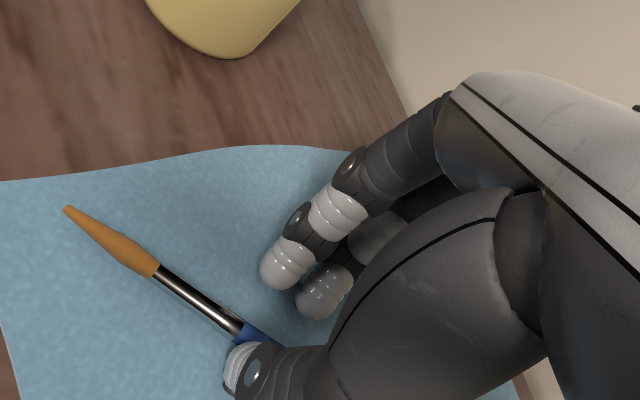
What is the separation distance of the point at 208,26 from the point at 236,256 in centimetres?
8.6

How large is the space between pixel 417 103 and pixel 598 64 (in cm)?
9.5

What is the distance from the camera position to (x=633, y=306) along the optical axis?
0.198ft

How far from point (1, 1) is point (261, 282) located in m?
0.118

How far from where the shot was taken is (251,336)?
0.168m

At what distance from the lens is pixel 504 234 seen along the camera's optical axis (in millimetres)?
84

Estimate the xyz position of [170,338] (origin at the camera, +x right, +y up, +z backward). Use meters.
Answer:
(-0.042, -0.039, -0.159)

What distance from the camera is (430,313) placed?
8.6 centimetres

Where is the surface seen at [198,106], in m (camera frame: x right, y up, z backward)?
(-0.045, 0.034, -0.209)

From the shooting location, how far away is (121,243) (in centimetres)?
15.4

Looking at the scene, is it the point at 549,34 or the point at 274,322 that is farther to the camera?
the point at 549,34

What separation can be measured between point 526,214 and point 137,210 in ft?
0.398

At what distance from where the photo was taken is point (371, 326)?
0.094m

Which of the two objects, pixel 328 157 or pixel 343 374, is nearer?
pixel 343 374

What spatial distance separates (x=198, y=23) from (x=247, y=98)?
1.39 inches

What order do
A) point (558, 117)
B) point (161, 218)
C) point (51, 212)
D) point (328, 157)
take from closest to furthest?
point (558, 117), point (51, 212), point (161, 218), point (328, 157)

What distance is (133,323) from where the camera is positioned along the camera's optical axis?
15.4 cm

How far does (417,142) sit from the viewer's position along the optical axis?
144mm

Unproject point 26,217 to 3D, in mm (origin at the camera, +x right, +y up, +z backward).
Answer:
(-76, -5, -147)

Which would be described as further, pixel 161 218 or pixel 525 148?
pixel 161 218

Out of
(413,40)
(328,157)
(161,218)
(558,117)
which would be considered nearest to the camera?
(558,117)

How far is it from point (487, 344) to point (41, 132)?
136mm

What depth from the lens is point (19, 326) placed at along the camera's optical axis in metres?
0.134
